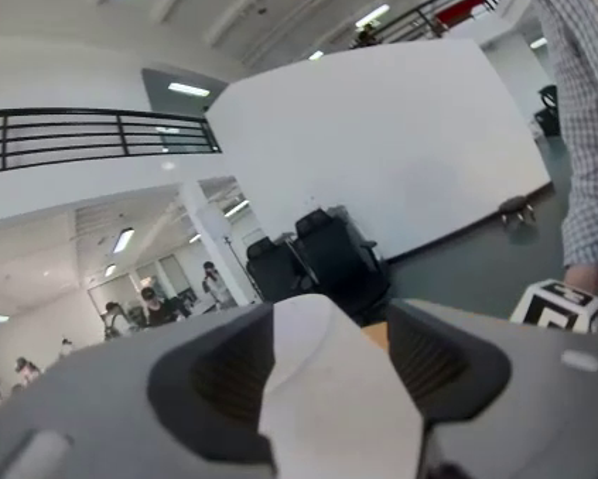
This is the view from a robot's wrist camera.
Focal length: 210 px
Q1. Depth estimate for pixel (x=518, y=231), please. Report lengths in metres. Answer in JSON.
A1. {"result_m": 1.46}

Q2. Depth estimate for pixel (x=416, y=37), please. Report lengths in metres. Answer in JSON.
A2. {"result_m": 2.28}

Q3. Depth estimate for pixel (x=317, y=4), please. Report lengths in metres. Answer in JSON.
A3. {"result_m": 2.83}

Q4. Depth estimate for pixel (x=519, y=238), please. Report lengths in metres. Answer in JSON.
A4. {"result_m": 1.39}

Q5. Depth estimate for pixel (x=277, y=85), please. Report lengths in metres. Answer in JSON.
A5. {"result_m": 2.41}

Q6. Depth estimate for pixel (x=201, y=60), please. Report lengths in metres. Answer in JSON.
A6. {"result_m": 3.10}

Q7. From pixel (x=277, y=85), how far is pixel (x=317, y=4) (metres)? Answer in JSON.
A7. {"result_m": 2.90}

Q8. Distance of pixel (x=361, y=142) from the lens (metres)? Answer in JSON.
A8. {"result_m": 2.19}

